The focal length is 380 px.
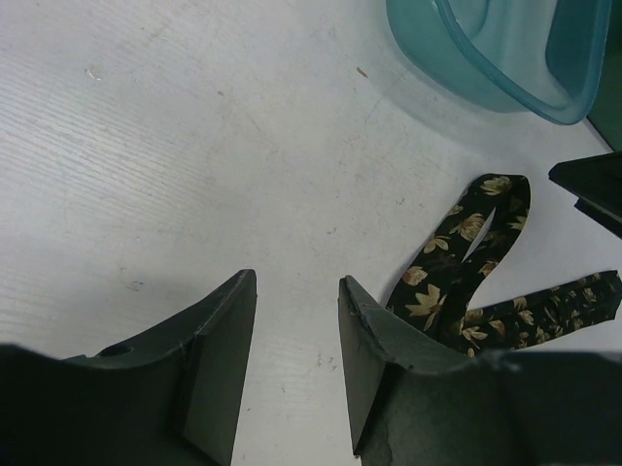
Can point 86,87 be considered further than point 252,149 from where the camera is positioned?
No

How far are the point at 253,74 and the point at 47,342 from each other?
0.201 metres

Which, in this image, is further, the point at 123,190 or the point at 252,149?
the point at 252,149

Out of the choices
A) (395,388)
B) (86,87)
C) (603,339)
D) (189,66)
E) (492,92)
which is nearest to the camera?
(395,388)

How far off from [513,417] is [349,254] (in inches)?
10.95

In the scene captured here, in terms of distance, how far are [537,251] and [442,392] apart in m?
0.506

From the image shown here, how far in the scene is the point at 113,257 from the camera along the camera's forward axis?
0.215 meters

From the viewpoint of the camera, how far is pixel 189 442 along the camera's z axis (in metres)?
0.073

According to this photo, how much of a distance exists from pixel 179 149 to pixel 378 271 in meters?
0.187

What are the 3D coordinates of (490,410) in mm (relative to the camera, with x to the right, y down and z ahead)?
(16, 15, 32)

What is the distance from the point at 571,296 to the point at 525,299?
0.110 metres

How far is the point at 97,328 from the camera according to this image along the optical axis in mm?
212

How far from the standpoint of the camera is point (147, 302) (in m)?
0.226

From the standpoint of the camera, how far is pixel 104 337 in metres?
0.214

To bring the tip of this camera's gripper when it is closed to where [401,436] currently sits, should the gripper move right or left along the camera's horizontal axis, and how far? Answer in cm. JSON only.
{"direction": "right", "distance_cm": 2.0}

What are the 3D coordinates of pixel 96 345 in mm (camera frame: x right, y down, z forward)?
(-119, 61, 213)

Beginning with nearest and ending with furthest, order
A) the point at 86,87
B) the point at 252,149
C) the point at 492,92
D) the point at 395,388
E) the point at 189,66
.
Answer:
the point at 395,388 → the point at 86,87 → the point at 189,66 → the point at 252,149 → the point at 492,92

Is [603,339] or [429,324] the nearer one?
[429,324]

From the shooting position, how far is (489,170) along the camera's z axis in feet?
1.333

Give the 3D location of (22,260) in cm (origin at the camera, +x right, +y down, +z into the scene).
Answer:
(-14.6, 1.2, 19.2)

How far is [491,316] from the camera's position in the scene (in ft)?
1.351

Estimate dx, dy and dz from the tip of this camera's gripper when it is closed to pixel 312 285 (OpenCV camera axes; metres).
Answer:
(0.008, 0.020, 0.141)

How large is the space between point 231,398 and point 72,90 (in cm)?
18.4

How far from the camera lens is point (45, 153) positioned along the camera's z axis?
195mm

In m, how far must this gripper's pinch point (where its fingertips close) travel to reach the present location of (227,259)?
0.114

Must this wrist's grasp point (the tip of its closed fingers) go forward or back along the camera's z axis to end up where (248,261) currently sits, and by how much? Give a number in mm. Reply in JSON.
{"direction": "forward", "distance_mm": 111}

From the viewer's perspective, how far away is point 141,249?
0.731ft
